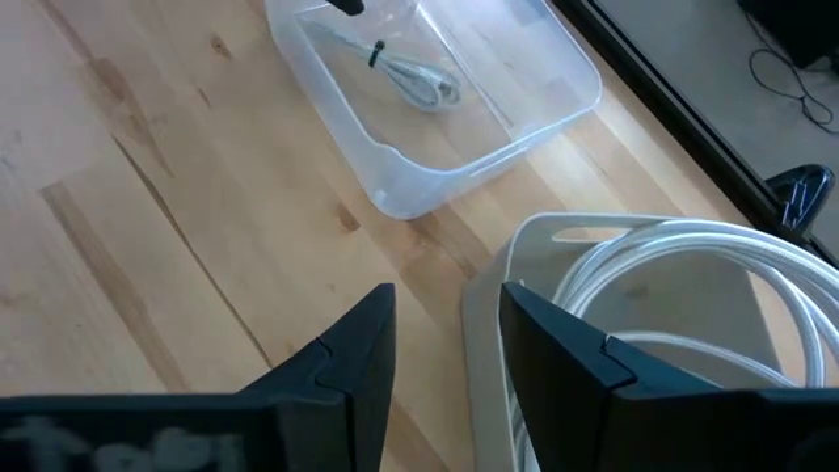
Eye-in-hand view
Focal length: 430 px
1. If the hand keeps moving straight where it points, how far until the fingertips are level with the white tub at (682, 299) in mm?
121mm or so.
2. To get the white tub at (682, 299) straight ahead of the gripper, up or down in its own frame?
The gripper should go down.
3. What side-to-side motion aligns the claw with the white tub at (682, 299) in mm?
About 143mm right.
